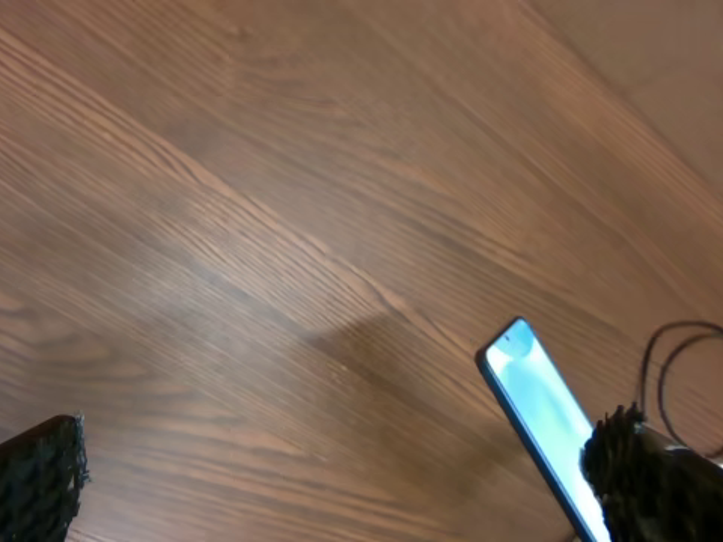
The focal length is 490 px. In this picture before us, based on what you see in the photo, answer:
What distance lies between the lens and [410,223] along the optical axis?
47.7 cm

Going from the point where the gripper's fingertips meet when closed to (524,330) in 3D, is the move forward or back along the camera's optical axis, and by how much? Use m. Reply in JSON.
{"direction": "forward", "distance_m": 0.231}

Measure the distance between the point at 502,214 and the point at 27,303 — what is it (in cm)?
44.2

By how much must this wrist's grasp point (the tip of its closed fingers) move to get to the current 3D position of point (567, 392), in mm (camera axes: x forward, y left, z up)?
(231, -141, -45)

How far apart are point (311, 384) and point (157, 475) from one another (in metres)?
0.140

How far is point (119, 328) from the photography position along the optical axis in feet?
1.186

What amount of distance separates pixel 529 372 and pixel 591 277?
0.316 m

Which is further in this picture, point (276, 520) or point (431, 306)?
point (431, 306)

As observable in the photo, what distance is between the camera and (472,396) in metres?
0.496

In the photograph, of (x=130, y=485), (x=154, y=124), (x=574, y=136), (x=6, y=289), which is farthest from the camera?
(x=574, y=136)

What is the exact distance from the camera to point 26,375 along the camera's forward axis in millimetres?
333

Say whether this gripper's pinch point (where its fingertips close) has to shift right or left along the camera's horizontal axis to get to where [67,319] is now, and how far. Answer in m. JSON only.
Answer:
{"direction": "left", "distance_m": 0.210}

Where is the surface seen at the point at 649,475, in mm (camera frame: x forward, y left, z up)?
(75, -43, -30)

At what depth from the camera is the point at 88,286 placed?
354 millimetres

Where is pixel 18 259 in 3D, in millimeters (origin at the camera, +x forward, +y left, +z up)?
(336, 248, 8)

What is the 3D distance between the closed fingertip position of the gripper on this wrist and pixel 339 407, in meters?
0.350

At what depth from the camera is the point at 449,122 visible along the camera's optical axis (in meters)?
0.505

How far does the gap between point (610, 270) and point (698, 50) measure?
24.6cm

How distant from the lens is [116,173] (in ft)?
1.203

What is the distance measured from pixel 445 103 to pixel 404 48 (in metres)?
0.067

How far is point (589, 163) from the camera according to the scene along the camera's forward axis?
0.589 metres

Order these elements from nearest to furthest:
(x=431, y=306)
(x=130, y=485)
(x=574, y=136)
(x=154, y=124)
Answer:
(x=130, y=485), (x=154, y=124), (x=431, y=306), (x=574, y=136)

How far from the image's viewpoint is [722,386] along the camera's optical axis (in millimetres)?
671

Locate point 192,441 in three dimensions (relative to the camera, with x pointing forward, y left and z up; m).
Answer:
(0.378, 0.135, -0.136)

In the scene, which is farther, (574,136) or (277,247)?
(574,136)

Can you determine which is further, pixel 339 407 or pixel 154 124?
pixel 339 407

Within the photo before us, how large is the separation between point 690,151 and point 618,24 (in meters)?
0.213
